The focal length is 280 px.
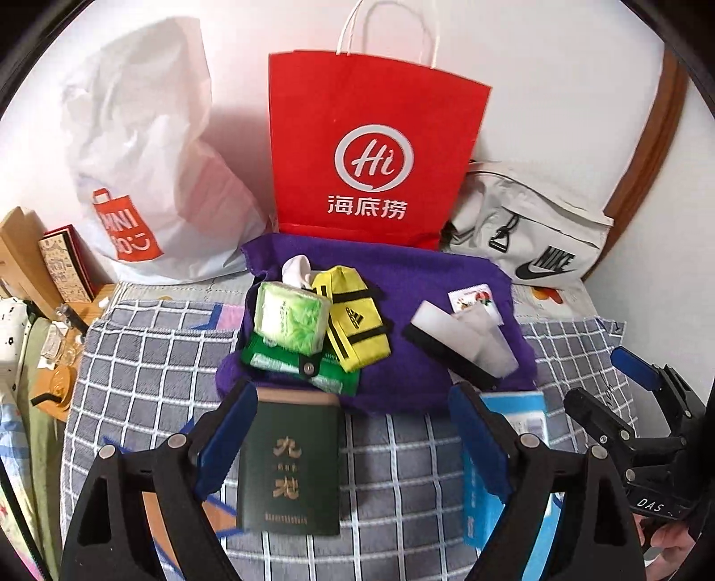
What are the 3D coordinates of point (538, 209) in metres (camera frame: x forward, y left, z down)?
(0.313, -0.269, -0.146)

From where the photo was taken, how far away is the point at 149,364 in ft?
0.851

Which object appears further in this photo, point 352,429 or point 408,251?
point 408,251

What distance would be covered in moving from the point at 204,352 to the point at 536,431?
369 mm

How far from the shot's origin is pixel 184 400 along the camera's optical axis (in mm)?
246

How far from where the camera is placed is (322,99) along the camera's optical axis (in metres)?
0.209

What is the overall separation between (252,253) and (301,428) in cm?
21.7

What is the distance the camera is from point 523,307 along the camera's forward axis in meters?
0.387

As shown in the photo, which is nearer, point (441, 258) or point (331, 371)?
point (331, 371)

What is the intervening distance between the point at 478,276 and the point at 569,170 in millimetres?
335

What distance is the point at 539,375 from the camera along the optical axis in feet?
1.019

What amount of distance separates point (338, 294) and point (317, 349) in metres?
0.064

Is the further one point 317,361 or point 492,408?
point 317,361

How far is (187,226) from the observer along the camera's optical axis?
233mm

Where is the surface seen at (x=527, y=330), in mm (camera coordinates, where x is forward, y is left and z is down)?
(354, -265, 29)

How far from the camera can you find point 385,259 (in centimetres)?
37.0

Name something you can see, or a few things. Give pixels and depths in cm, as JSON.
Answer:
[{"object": "dark green gold-lettered box", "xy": [291, 461], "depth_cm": 18.1}, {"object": "purple fleece cloth", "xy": [402, 273], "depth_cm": 37.7}, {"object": "green tissue pack", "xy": [291, 315], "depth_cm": 25.7}]

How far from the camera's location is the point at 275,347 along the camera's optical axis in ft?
0.921
